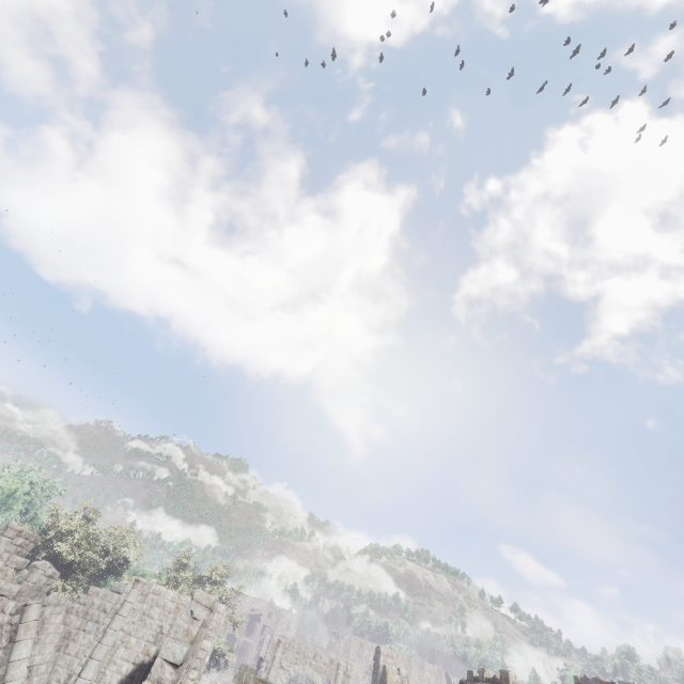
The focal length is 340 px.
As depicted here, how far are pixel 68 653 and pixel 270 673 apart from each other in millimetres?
18553

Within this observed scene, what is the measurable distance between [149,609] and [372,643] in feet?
171

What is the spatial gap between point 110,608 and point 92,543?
8.65 metres

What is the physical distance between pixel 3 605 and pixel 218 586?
52.8 ft

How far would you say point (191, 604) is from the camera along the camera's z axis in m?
12.4

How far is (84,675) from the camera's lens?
55.8 feet

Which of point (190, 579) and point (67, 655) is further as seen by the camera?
point (190, 579)

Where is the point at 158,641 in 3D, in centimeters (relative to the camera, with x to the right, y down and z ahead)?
(-1008, 1649, 1881)

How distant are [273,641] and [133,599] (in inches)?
702

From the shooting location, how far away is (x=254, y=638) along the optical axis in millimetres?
60438

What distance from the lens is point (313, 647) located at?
31.0 m

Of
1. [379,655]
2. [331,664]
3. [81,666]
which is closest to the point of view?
[81,666]

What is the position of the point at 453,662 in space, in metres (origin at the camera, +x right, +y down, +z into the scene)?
(25.61, 73.41, 78.44)

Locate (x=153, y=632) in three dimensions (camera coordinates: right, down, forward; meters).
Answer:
(-10.48, 16.12, 19.00)

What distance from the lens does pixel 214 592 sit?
2567 cm

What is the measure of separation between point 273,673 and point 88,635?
18.4 metres

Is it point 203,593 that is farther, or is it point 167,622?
point 167,622

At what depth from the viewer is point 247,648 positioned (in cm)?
6112

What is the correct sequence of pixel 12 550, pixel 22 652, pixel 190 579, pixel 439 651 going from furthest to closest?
pixel 439 651, pixel 190 579, pixel 12 550, pixel 22 652

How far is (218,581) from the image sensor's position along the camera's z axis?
2742 centimetres

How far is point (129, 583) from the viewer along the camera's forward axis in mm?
19906

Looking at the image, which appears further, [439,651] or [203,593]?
[439,651]

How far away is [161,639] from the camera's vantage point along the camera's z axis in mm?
18891
